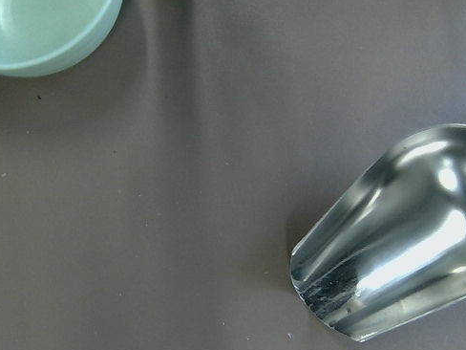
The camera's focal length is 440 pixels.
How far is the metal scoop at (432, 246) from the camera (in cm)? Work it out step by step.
Physical size: about 10.2 cm
Edge pixels: (391, 148), (456, 301)
Size in pixels = sqrt((456 - 391)^2 + (301 - 148)^2) = 166 px
Depth = focal length * physical size / size in pixels = 440 * 10.2 / 166 = 27.0 cm
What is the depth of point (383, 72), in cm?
29.8
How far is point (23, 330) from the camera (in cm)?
29.7
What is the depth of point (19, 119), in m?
0.306
